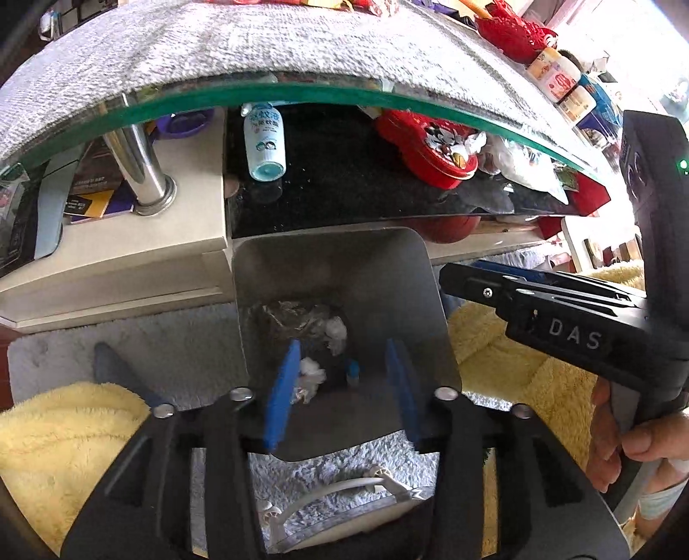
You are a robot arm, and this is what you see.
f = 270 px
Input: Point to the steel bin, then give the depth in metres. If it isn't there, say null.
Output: column 379, row 275, 0.249 m
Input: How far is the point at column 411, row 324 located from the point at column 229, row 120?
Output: My estimate is 0.328 m.
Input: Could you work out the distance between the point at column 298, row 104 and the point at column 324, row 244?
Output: Best guess: 0.234 m.
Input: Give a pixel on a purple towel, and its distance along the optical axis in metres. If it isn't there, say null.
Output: null
